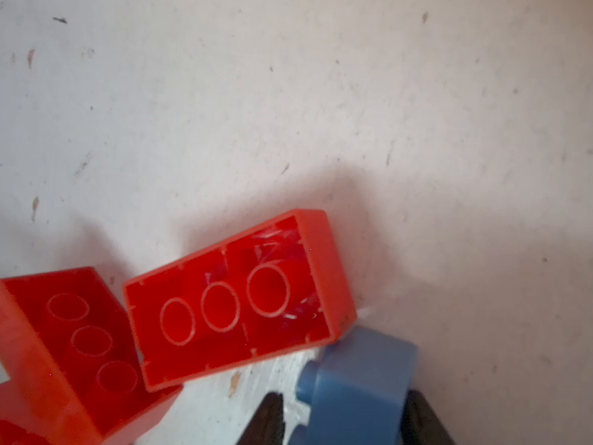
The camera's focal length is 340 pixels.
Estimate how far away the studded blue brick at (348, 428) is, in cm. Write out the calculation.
Actual size ≈ 2.1 cm
Opposite edges: (309, 420), (397, 440)
Apparent size = sqrt((397 - 309)^2 + (440 - 420)^2) = 90 px
Distance from the camera = focal length * actual size / apparent size = 340 * 2.1 / 90 = 7.9 cm
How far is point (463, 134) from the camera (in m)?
0.09
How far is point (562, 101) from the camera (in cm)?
8.4
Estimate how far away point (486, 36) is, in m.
0.09
